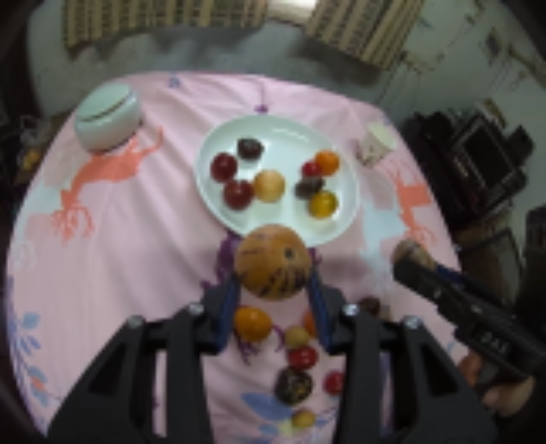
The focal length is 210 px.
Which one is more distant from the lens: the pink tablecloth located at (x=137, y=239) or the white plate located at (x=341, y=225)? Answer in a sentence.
The white plate is the more distant one.
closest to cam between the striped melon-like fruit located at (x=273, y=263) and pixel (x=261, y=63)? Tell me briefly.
Going with the striped melon-like fruit located at (x=273, y=263).
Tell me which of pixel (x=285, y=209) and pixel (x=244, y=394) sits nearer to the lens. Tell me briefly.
Going with pixel (x=244, y=394).
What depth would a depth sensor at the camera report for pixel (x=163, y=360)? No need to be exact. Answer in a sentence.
Its depth is about 17 cm.
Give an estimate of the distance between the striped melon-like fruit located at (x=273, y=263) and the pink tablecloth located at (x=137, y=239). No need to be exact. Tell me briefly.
Approximately 22 cm.
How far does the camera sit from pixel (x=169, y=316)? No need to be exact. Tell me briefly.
About 20 cm from the camera.
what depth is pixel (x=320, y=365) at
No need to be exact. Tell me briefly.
Roughly 21 cm.
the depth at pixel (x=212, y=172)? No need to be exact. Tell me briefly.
Approximately 27 cm.
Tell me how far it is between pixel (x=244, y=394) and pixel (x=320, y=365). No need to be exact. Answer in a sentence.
I'd say 10 cm.
